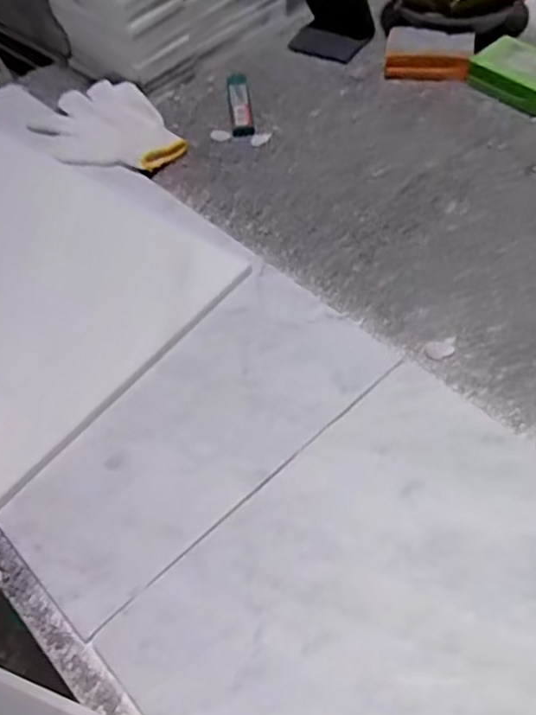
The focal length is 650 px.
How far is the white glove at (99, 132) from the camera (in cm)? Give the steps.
Edges: (31, 130), (170, 130)
Real size ≈ 15.2 cm
Size in pixels = 170 − 31 = 139 px
Distance from the camera = focal length × real size / size in pixels = 650 × 15.2 / 139 = 71.1 cm
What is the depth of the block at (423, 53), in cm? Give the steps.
Edges: (385, 47), (474, 53)
Real size ≈ 10.1 cm
Size in pixels = √((474 − 385)² + (53 − 47)²) = 89 px
Distance from the camera = focal length × real size / size in pixels = 650 × 10.1 / 89 = 73.8 cm
